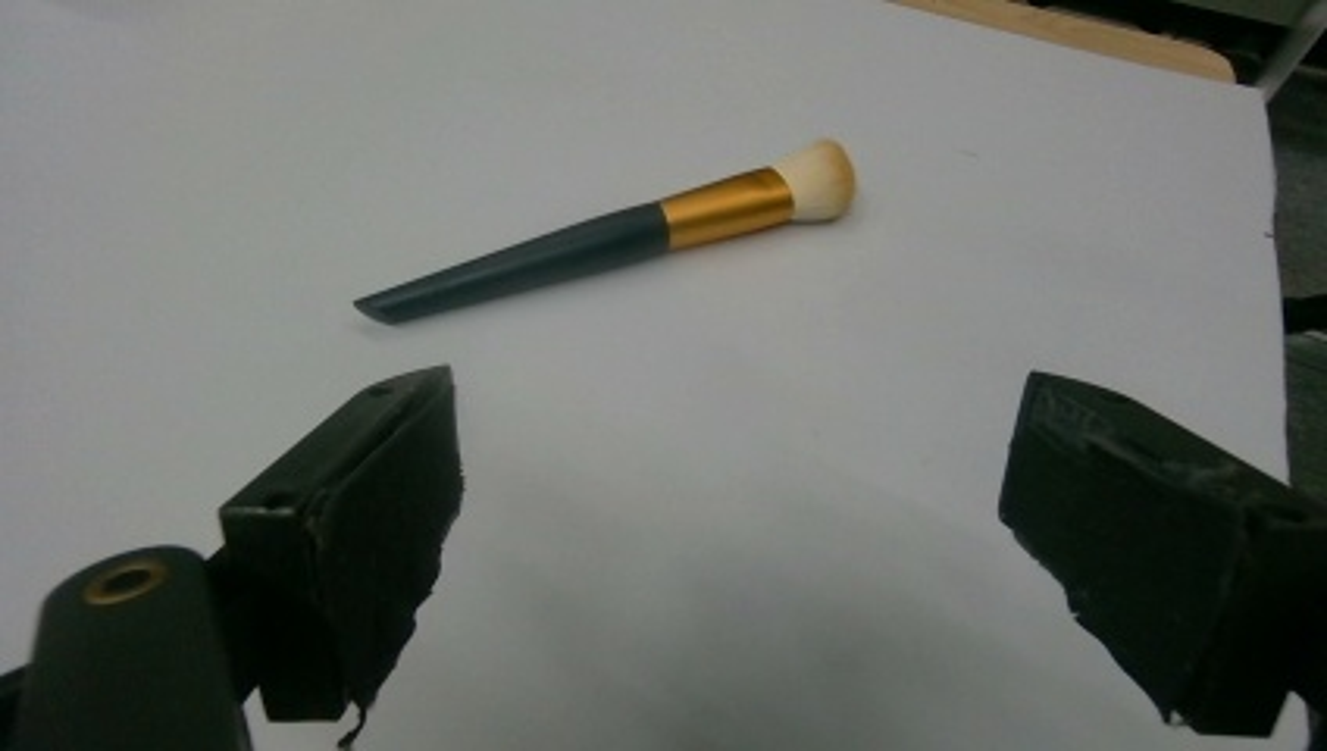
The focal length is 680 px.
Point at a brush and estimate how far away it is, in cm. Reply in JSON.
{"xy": [799, 189], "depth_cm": 23.2}
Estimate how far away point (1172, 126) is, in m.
0.292
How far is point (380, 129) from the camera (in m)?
0.271
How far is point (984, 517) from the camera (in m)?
0.171
